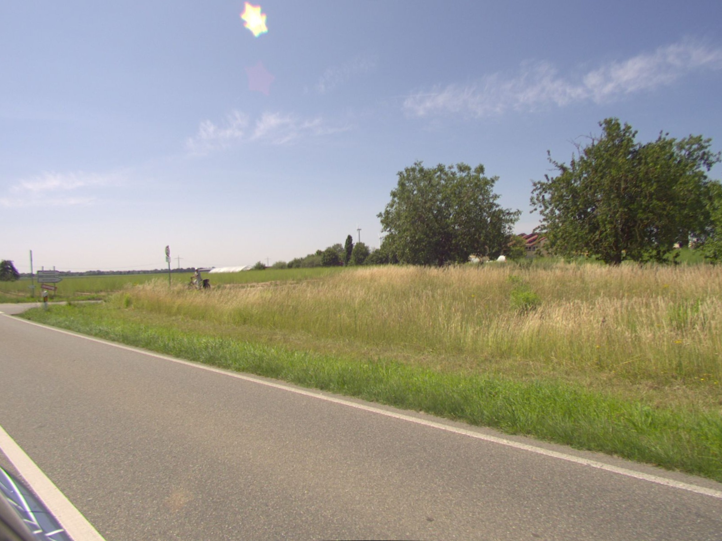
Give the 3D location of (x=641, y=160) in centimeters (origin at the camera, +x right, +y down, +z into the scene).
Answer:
(1225, -466, 1925)

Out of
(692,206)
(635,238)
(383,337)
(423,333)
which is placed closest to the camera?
(423,333)

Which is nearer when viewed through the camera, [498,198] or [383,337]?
[383,337]

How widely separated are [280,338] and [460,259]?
804 inches

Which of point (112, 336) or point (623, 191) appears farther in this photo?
point (623, 191)

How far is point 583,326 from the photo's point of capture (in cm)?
916

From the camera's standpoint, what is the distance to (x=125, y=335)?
11445mm

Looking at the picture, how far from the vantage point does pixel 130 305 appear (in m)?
21.7

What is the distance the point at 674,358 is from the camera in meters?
6.78

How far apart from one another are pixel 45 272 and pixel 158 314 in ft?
63.0

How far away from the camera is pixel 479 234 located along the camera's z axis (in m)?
29.5

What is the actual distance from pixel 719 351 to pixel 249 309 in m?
12.0

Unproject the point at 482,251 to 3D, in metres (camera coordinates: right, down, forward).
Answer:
(7.87, -1.19, 28.89)

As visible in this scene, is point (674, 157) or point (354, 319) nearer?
point (354, 319)

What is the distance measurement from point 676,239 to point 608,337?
15626 mm

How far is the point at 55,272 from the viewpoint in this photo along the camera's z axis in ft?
107

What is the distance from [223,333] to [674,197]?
20598 mm

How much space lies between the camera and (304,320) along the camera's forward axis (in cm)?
1253

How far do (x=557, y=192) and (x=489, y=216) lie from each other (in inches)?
288

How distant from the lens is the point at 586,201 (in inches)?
881

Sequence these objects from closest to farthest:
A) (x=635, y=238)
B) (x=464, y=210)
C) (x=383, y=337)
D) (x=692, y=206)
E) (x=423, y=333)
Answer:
1. (x=423, y=333)
2. (x=383, y=337)
3. (x=692, y=206)
4. (x=635, y=238)
5. (x=464, y=210)

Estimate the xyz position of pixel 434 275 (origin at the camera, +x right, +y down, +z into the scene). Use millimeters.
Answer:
(3862, 269, 23314)

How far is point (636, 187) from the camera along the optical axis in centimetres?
2165
